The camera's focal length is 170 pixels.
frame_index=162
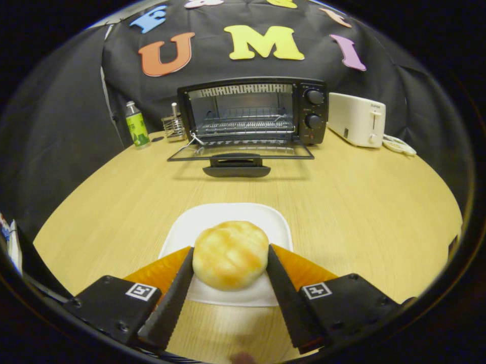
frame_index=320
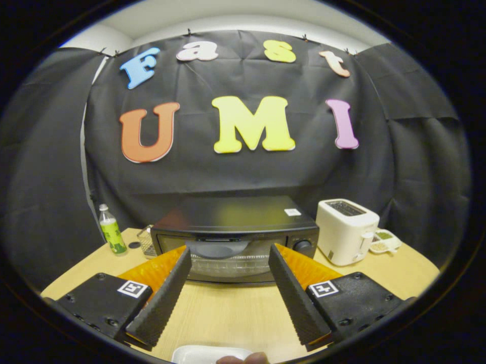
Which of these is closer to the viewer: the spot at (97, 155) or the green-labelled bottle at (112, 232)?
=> green-labelled bottle at (112, 232)
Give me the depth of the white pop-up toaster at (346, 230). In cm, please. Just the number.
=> 32.3
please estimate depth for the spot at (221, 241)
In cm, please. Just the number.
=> 27.0
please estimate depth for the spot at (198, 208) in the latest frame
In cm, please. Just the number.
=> 39.7
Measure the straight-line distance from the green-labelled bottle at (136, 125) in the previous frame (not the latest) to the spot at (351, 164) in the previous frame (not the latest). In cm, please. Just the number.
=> 62.7
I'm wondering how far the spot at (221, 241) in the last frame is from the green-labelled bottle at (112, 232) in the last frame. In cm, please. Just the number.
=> 37.9
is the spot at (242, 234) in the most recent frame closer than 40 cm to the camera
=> Yes
